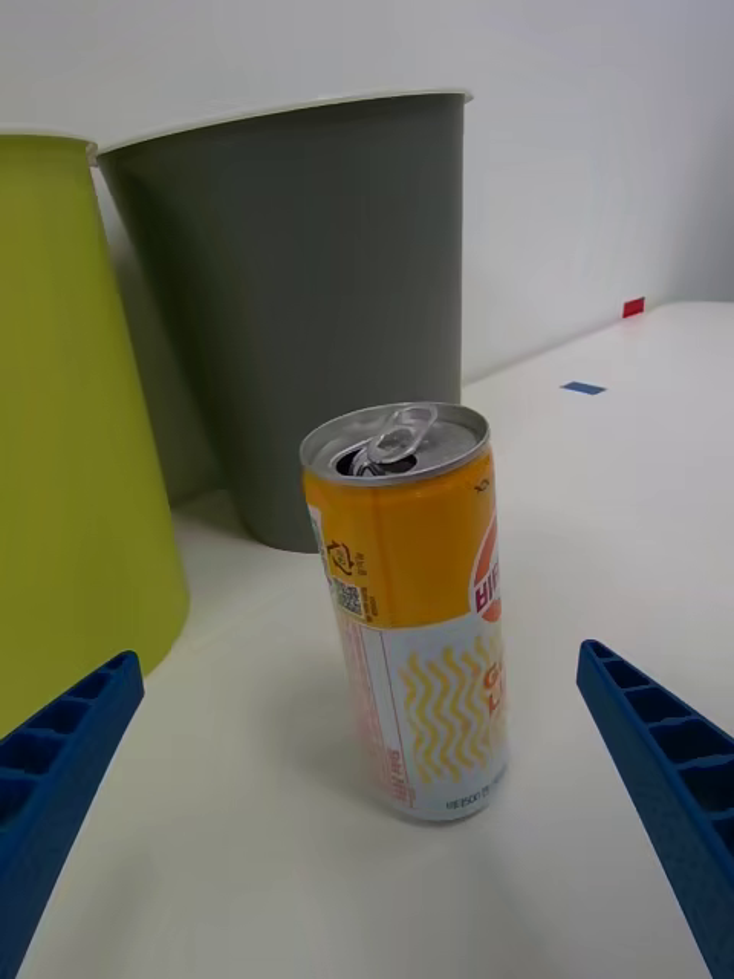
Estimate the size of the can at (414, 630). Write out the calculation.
Actual size ≈ 13.5 cm
Opposite edges: (391, 406), (435, 818)
Apparent size = √((435 − 391)² + (818 − 406)²) = 414 px
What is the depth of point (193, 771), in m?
0.237
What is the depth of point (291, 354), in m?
0.304
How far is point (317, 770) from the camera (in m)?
0.227
